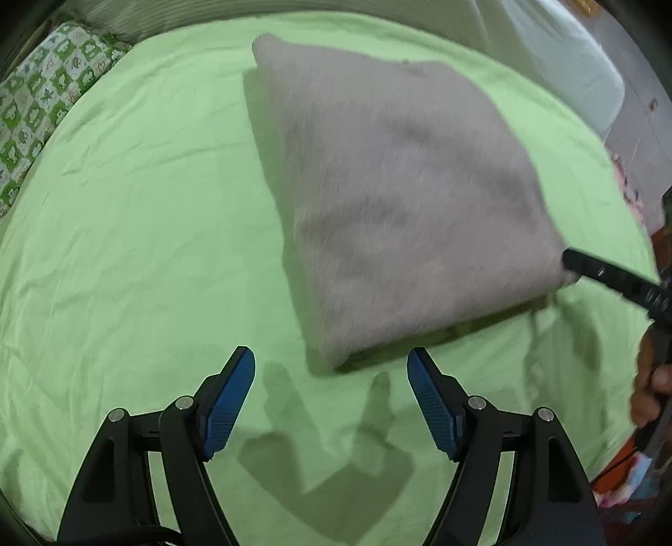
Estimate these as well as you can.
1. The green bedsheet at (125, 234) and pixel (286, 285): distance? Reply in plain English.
Around 0.132 metres.
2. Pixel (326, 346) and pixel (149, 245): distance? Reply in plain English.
Close to 0.139 metres.
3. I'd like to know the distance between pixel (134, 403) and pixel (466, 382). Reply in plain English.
About 0.213 metres.
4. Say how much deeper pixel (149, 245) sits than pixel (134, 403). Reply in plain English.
Approximately 0.033 metres.
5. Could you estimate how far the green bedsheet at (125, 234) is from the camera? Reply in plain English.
Estimated at 0.145 metres.
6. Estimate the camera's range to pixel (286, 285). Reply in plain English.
Approximately 0.150 metres.
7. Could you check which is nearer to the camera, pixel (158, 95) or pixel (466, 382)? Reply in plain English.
Pixel (466, 382), it seems.
